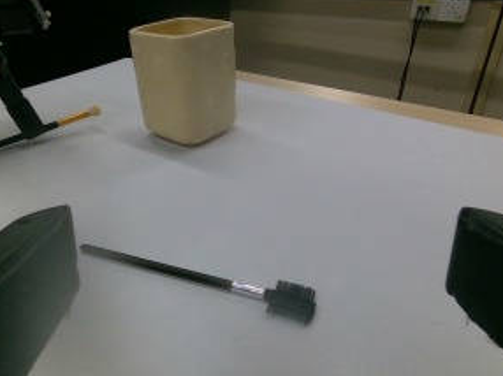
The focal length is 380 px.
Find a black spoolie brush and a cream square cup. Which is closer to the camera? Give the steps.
Black spoolie brush: at (291, 299), depth ~ 21.5 cm
Cream square cup: at (182, 46), depth ~ 33.2 cm
Depths: 21.5 < 33.2
Answer: black spoolie brush
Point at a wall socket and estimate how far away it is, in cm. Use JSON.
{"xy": [445, 9], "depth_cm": 120.6}
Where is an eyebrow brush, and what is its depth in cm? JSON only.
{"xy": [94, 109], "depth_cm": 45.4}
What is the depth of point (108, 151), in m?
0.394
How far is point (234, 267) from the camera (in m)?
0.245
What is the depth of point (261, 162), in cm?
35.9
